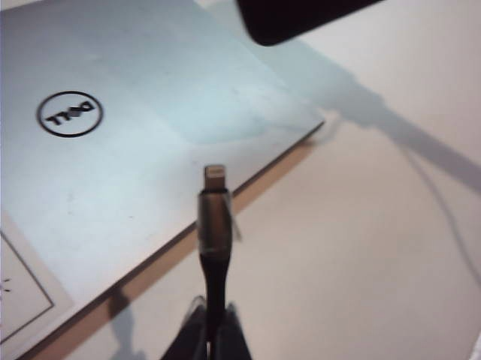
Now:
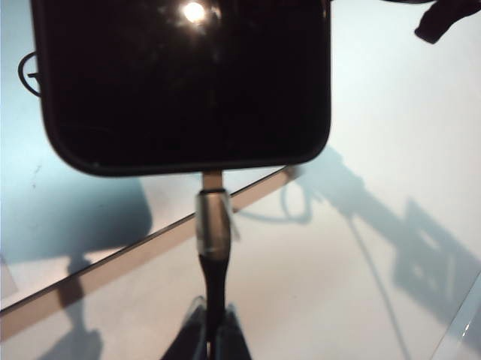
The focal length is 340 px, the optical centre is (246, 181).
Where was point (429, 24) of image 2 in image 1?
moved
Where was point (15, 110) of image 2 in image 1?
[40, 152]
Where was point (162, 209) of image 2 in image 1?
[186, 209]
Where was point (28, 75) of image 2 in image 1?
[45, 119]
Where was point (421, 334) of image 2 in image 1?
out of view
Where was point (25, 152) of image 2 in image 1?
[56, 186]
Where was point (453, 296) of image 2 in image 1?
out of view
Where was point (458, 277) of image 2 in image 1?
out of view
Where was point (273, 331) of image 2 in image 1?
[320, 301]
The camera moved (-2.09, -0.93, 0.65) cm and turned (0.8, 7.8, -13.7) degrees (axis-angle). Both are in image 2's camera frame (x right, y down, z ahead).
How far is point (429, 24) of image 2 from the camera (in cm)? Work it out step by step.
In image 1: it moved, so can't triangulate
Estimated depth ~ 15.3 cm
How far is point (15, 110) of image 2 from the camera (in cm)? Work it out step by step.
In image 1: (40, 152)
Lens distortion: small
Corrected for the turn = (40, 152) rotated by (-0.8, -7.8, 13.7) degrees = (-14, 96)
Parallax in x = -14 - 15 = -29 px
Pixels from centre = -14 - 246 = -260 px
Depth = (focal length * move right - pixels from centre * move ahead) / parallax = (340 * (-2.09) - (-260) * 0.65) / (-29) = (-710.6 - (-169)) / (-29) = -541.6 / (-29) = 18.7 cm
